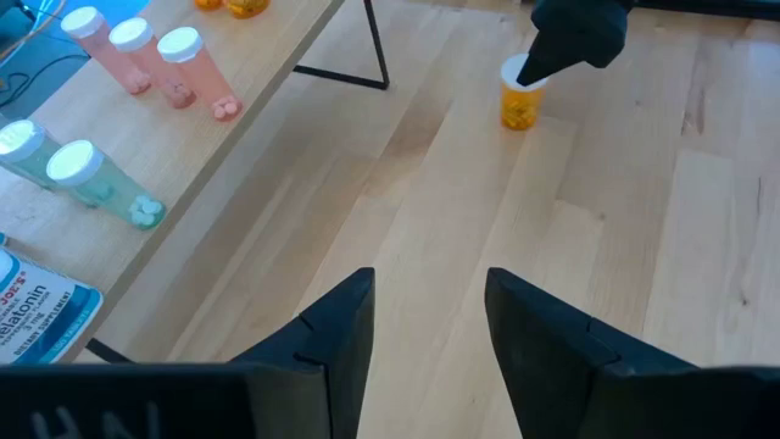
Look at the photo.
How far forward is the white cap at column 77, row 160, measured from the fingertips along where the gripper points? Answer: 109 mm
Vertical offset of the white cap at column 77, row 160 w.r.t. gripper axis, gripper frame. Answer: 16 mm up
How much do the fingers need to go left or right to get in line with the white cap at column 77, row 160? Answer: 179 mm left
